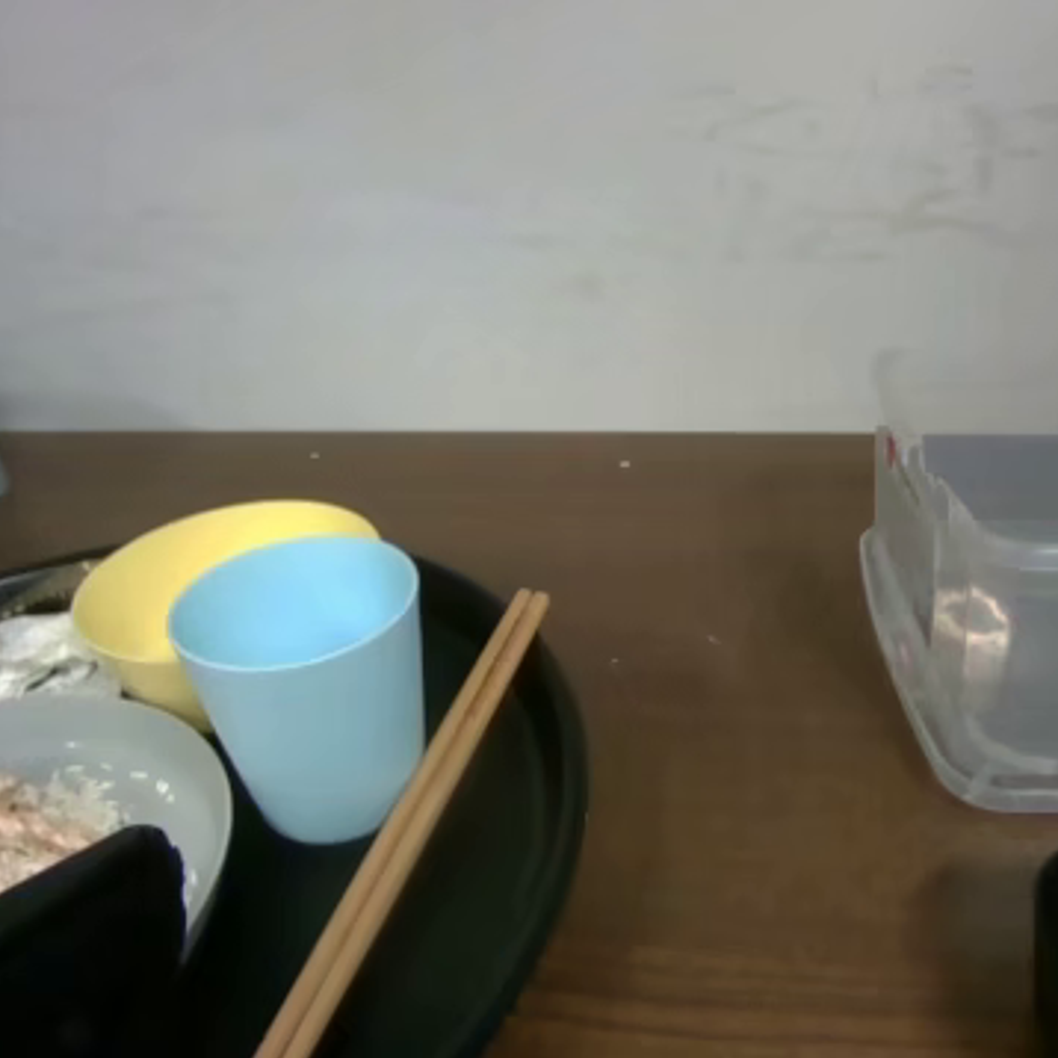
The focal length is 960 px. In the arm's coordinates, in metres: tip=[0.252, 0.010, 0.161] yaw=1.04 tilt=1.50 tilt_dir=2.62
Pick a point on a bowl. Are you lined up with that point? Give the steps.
Bowl: at (131, 589)
Going straight down, the gripper lands: below the image
Offset right in the image ≈ -0.220 m
Offset up in the image ≈ 0.274 m
Image right, in the arm's axes = (cos(yaw), sin(yaw)) = (cos(1.04), sin(1.04)) = (0.506, 0.862)
Image up, in the arm's axes = (-sin(yaw), cos(yaw)) = (-0.862, 0.506)
Move = offset right × image right + offset up × image up = -0.220 × (0.506, 0.862) + 0.274 × (-0.862, 0.506) = (-0.348, -0.051) m
New position = tip + move = (0.252, 0.010) + (-0.348, -0.051) = (-0.096, -0.041) m
Length of the move = √((-0.348)² + (-0.051)²) = 0.352 m
Lined up (within 0.02 m)? 0.352 ≥ 0.02, so no
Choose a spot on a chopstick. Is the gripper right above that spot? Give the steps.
Chopstick: at (302, 1018)
Going straight down, the gripper lands: below the image
Offset right in the image ≈ -0.095 m
Offset up in the image ≈ 0.095 m
Image right, in the arm's axes = (cos(yaw), sin(yaw)) = (cos(1.04), sin(1.04)) = (0.506, 0.862)
Image up, in the arm's axes = (-sin(yaw), cos(yaw)) = (-0.862, 0.506)
Move = offset right × image right + offset up × image up = -0.095 × (0.506, 0.862) + 0.095 × (-0.862, 0.506) = (-0.130, -0.034) m
New position = tip + move = (0.252, 0.010) + (-0.130, -0.034) = (0.122, -0.024) m
Length of the move = √((-0.130)² + (-0.034)²) = 0.134 m
Lined up (within 0.02 m)? 0.134 ≥ 0.02, so no
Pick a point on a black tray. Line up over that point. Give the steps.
Black tray: at (480, 902)
Going straight down, the gripper lands: below the image
Offset right in the image ≈ -0.056 m
Offset up in the image ≈ 0.140 m
Image right, in the arm's axes = (cos(yaw), sin(yaw)) = (cos(1.04), sin(1.04)) = (0.506, 0.862)
Image up, in the arm's axes = (-sin(yaw), cos(yaw)) = (-0.862, 0.506)
Move = offset right × image right + offset up × image up = -0.056 × (0.506, 0.862) + 0.140 × (-0.862, 0.506) = (-0.149, 0.023) m
New position = tip + move = (0.252, 0.010) + (-0.149, 0.023) = (0.103, 0.033) m
Length of the move = √((-0.149)² + 0.023²) = 0.151 m
Lined up before the move (within 0.02 m)? 0.151 ≥ 0.02, so no
